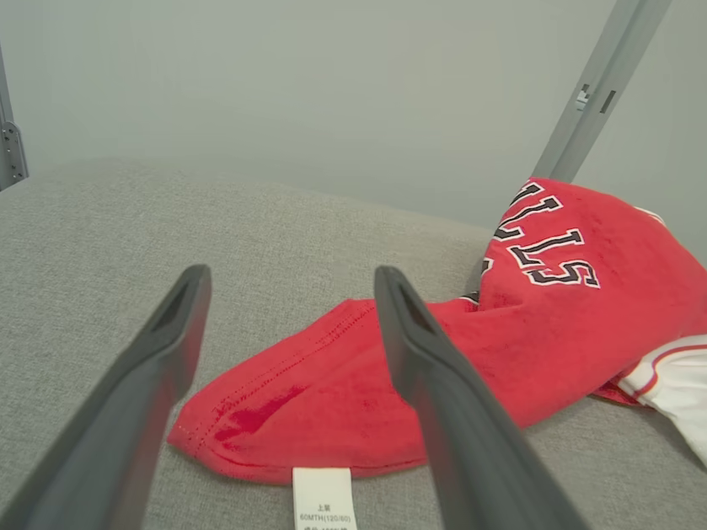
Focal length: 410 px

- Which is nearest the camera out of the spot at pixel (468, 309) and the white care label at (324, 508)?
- Going with the white care label at (324, 508).
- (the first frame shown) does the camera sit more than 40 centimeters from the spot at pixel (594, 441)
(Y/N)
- N
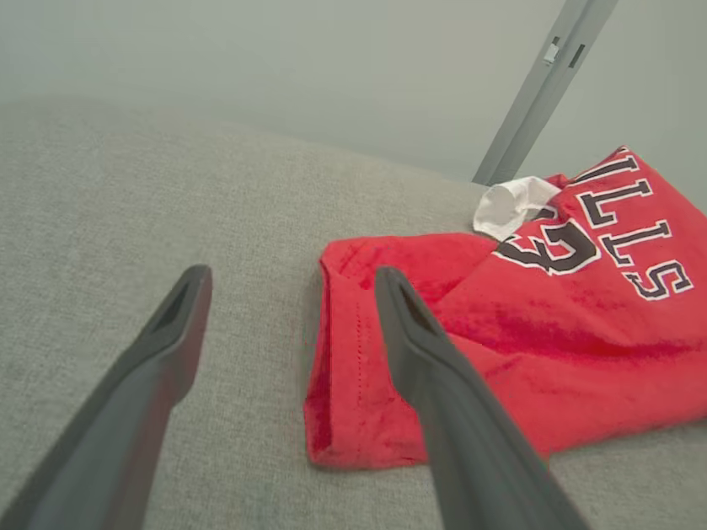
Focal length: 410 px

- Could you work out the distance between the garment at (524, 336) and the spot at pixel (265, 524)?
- The distance is about 17.2 centimeters.
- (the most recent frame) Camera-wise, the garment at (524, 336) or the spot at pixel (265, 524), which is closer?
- The spot at pixel (265, 524) is closer to the camera.
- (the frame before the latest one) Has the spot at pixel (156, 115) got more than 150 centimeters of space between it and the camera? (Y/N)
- N
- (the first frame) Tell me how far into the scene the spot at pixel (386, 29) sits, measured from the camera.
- Around 62.4 centimeters.
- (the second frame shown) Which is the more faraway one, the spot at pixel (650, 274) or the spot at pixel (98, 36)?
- My answer is the spot at pixel (98, 36).
